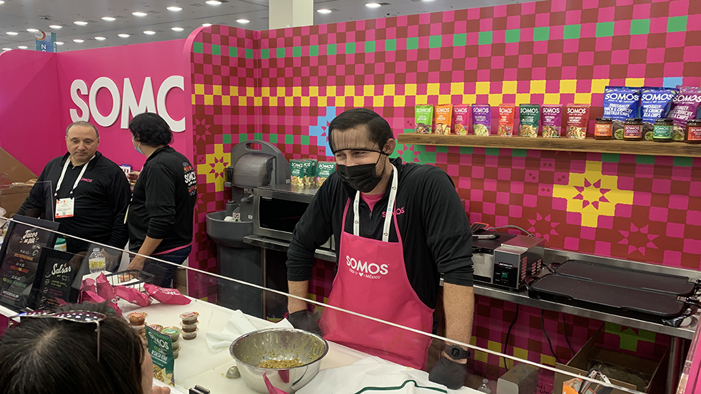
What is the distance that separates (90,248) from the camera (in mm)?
2273

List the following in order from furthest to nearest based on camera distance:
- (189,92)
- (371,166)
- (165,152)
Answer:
(189,92) → (165,152) → (371,166)

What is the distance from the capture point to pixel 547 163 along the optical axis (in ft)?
11.1

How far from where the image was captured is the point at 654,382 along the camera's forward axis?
2873 mm

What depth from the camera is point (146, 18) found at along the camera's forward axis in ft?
38.3

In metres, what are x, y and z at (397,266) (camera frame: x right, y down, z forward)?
(0.19, 0.28, 2.12)

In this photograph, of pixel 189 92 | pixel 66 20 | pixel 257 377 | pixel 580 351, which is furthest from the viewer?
pixel 66 20

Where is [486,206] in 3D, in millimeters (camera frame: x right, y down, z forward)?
(933, 68, 3654)

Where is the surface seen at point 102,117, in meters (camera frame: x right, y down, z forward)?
(-2.70, -0.87, 5.78)

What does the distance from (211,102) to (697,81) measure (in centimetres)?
343

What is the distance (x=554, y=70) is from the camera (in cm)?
330

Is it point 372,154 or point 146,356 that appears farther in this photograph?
point 372,154

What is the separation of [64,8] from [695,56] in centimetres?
1129

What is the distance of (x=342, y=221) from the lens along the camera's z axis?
7.42ft

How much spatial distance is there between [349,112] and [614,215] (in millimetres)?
1978

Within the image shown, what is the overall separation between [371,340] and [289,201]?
245 cm

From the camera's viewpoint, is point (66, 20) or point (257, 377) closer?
point (257, 377)

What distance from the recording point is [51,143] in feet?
20.2

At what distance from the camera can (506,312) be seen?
11.7 feet

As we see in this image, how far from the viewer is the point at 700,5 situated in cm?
285

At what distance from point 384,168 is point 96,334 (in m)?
1.41

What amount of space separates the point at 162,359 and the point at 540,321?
8.49ft

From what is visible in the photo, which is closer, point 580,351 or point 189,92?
point 580,351
